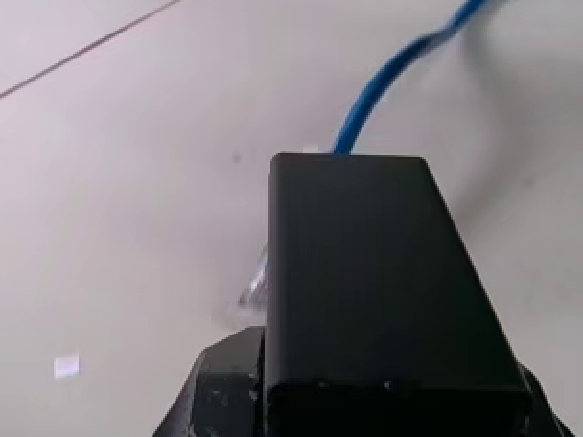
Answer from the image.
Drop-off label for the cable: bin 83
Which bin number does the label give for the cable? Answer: The label says the cable goes in bin 83.
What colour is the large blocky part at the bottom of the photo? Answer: Black
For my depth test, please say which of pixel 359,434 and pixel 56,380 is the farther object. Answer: pixel 56,380
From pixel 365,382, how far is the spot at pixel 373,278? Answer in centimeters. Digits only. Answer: 1.5
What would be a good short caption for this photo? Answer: Blue cable behind a black gripper
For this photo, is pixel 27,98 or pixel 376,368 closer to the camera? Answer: pixel 376,368
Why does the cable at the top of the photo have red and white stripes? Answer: The cable isn't striped; it is plain blue.
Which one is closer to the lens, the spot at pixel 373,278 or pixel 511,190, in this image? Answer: spot at pixel 373,278
